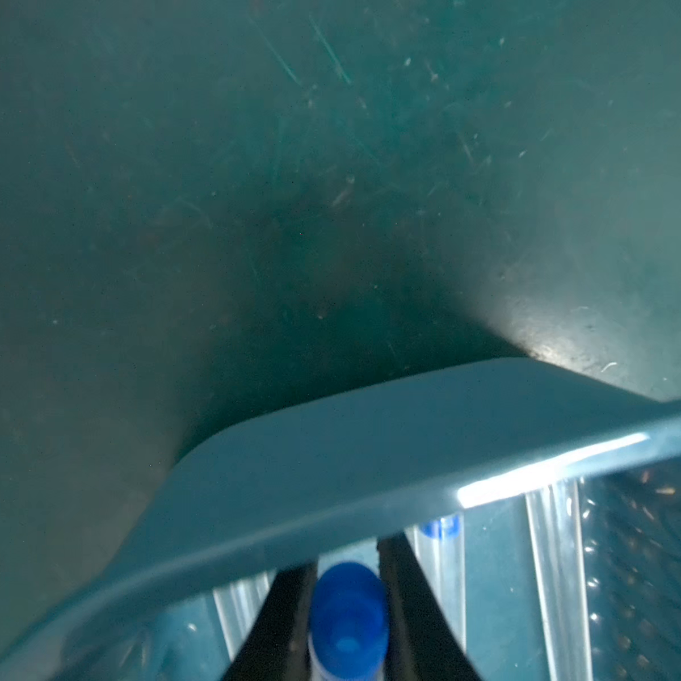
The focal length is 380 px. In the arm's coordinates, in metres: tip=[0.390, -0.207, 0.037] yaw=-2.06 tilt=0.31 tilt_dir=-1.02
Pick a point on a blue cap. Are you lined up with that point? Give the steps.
Blue cap: pixel (349, 608)
Where the gripper would land: (349, 544)
Offset right in the image ~ -0.004 m
Offset up in the image ~ 0.005 m (measured parallel to the ground, though from here the point appears below the landing spot)
Image right, in the arm's axes = (cos(yaw), sin(yaw)) = (cos(-2.06), sin(-2.06)) = (-0.470, -0.883)
Image up, in the arm's axes = (-sin(yaw), cos(yaw)) = (0.883, -0.470)
Move = offset right * image right + offset up * image up = -0.004 * (-0.470, -0.883) + 0.005 * (0.883, -0.470) = (0.006, 0.001) m
Goal = tip + move = (0.390, -0.207) + (0.006, 0.001) = (0.396, -0.206) m
Length of the move = sqrt(0.006**2 + 0.001**2) = 0.006 m
Lined up (within 0.02 m)? 0.006 < 0.02, so yes
